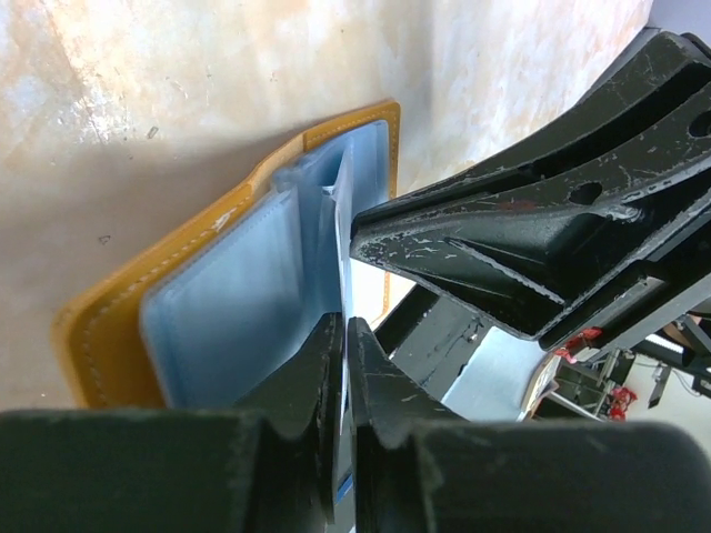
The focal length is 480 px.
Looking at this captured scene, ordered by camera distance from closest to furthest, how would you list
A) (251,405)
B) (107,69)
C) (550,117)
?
(251,405) < (107,69) < (550,117)

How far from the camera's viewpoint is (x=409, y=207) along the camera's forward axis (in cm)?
17.3

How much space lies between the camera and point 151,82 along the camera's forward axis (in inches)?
4.34

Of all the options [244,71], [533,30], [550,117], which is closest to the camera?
[244,71]

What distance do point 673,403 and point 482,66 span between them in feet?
17.460

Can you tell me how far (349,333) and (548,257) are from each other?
0.289ft

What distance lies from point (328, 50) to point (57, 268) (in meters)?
0.102

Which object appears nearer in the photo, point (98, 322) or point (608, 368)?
point (98, 322)

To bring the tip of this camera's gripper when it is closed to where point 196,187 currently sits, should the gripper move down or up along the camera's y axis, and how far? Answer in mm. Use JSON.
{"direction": "up", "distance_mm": 41}

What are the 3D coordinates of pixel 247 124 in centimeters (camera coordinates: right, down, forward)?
(-3.1, -4.1, 13.7)

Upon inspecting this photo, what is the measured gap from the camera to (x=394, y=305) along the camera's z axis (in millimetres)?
264

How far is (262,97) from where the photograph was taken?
0.138 m

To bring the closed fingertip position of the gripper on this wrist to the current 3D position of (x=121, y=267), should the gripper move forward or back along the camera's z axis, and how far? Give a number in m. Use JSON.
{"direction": "back", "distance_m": 0.027}

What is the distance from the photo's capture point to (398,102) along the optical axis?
0.638 ft

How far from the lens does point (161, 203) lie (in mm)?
125

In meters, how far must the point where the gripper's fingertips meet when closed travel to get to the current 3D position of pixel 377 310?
0.100

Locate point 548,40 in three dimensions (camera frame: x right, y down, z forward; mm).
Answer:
(120, -141, 300)

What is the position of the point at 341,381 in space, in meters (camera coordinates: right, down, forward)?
(-0.003, 0.022, 0.092)

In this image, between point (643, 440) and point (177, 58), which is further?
point (177, 58)

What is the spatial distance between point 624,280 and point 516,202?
0.044 metres

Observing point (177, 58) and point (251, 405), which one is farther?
point (177, 58)

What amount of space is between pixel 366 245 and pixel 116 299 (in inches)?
3.42

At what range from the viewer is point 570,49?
0.341 meters

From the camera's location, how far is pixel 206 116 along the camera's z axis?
0.412ft

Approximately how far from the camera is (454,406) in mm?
442

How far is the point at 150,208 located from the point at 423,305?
0.209m

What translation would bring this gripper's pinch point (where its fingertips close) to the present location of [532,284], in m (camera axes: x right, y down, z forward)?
(0.067, -0.013, 0.023)
